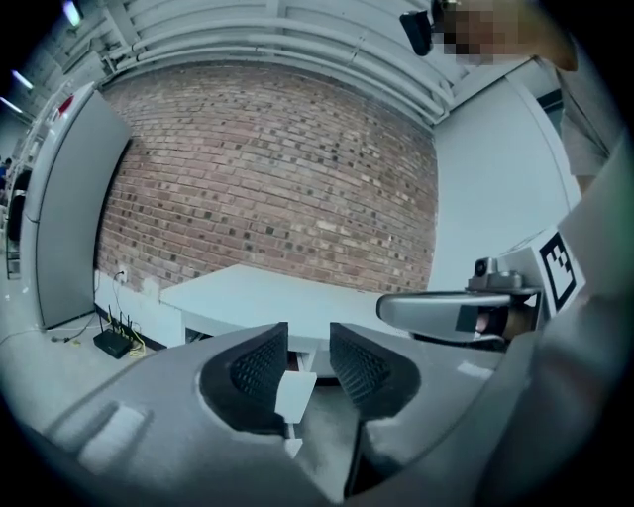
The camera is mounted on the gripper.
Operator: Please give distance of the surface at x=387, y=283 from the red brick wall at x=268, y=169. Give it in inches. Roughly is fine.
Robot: Roughly 43 in
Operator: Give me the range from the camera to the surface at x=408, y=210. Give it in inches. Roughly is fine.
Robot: Roughly 41 in
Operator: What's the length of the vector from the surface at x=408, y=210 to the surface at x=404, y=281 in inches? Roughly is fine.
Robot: Roughly 22 in
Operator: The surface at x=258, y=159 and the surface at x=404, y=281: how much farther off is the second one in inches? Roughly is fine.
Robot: Roughly 9 in
